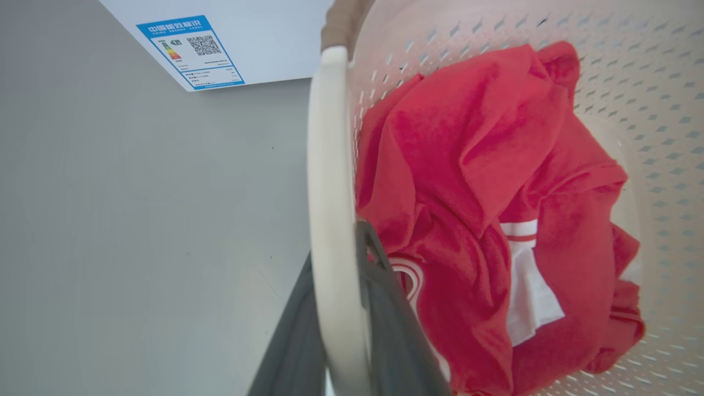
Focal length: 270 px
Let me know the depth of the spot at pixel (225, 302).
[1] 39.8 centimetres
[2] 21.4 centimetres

2

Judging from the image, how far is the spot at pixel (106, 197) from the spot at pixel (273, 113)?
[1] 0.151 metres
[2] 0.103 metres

1

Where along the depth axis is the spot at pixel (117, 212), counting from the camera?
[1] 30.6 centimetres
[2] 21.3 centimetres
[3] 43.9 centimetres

2

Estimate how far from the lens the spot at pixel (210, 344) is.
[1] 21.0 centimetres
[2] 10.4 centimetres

1

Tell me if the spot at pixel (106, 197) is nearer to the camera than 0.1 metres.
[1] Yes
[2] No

2

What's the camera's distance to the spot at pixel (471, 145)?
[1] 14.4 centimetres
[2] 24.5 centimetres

1

